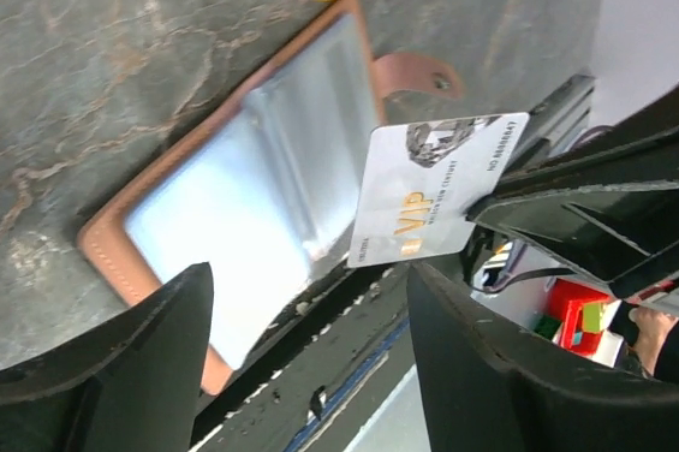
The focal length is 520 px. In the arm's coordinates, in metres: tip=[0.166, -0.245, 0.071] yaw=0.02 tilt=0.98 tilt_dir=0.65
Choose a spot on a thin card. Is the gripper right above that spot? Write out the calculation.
Thin card: at (436, 161)
Spot straight below the gripper: (182, 223)
Error right in the image ≈ 0.055 m
Error up in the image ≈ 0.023 m
Image right, in the arm's axes = (cos(yaw), sin(yaw)) = (cos(0.02), sin(0.02)) = (1.000, 0.020)
Image up, in the arm's axes = (-sin(yaw), cos(yaw)) = (-0.020, 1.000)
Move = error right × image right + error up × image up = 0.055 × (1.000, 0.020) + 0.023 × (-0.020, 1.000) = (0.055, 0.024) m
Target = tip + move = (0.166, -0.245) + (0.055, 0.024) = (0.221, -0.221) m
Length of the move = √(0.055² + 0.024²) = 0.060 m
Lined up (within 0.02 m)? 0.060 ≥ 0.02, so no
